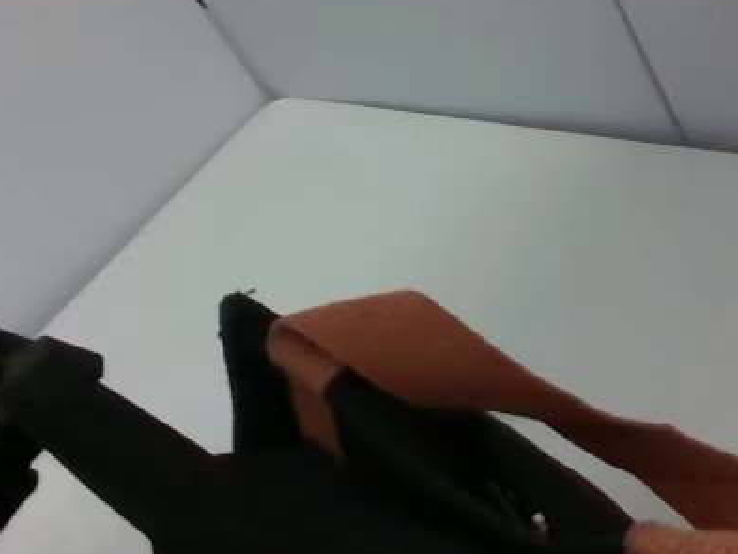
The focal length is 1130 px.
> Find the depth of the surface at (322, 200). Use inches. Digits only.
30.1
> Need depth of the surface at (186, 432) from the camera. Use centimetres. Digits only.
66.4
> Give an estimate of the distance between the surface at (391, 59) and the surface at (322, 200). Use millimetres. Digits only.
105
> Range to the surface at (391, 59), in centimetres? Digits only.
74.1
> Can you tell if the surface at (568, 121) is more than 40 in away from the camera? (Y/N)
N
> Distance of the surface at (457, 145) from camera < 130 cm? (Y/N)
Y
